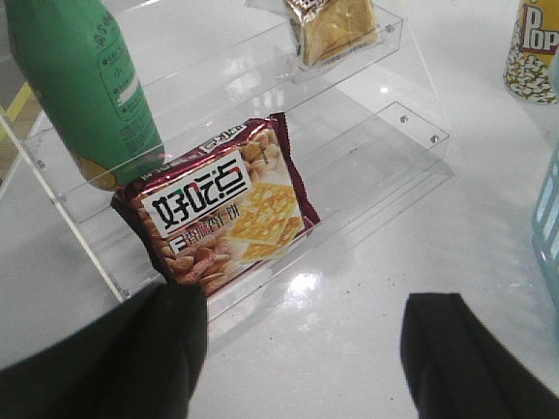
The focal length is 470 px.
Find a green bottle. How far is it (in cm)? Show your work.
Location: (70, 50)
Edges: (42, 105), (129, 56)
Apparent size = sqrt((129 - 42)^2 + (105 - 56)^2) = 100 px
Physical size: about 6.4 cm
Distance = focal length * physical size / apparent size = 470 * 6.4 / 100 = 30.1 cm
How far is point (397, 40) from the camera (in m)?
0.478
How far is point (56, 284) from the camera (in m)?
0.435
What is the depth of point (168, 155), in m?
0.357
